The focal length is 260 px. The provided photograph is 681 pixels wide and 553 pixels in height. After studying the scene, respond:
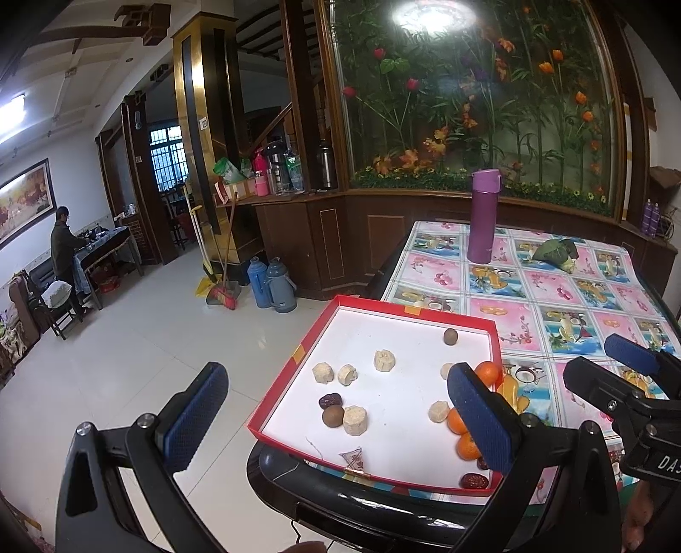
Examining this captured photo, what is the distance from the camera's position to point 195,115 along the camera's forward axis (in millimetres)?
1532

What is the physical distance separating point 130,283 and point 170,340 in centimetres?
186.9

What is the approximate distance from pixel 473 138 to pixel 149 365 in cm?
248.1

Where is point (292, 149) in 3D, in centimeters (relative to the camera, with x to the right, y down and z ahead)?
(-31.6, -95.1, 161.8)

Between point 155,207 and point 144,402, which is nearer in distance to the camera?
point 144,402

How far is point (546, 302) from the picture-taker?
1.304 feet

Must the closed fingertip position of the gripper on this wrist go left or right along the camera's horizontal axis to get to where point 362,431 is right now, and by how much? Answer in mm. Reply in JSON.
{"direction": "right", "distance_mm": 27}

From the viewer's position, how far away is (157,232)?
9.478 ft

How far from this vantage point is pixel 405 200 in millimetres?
1404

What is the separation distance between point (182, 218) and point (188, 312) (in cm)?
212.2

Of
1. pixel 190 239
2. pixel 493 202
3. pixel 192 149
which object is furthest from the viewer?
pixel 190 239

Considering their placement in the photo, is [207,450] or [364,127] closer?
[207,450]

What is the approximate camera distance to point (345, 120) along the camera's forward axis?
1352 millimetres

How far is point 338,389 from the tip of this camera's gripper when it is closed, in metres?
0.195

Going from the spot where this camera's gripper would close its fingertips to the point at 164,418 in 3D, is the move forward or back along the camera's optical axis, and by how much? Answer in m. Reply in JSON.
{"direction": "back", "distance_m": 0.067}

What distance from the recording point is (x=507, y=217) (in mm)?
1183

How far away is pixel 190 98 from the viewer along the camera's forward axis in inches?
57.36

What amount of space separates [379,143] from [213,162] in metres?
1.248

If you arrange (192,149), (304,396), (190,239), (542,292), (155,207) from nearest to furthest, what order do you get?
(304,396), (542,292), (192,149), (155,207), (190,239)

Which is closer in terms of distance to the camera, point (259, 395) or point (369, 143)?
point (259, 395)

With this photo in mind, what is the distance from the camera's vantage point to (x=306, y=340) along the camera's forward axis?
0.351 meters

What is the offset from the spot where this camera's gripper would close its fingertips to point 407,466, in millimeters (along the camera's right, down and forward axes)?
(70, 144, 81)

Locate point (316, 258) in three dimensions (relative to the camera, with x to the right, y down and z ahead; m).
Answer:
(-0.143, -0.187, 1.697)

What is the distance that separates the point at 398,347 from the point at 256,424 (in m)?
0.215

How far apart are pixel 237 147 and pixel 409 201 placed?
149.3 cm

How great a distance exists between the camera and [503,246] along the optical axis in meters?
0.608

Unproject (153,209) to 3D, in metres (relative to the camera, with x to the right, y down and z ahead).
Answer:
(-2.470, -1.037, 2.758)
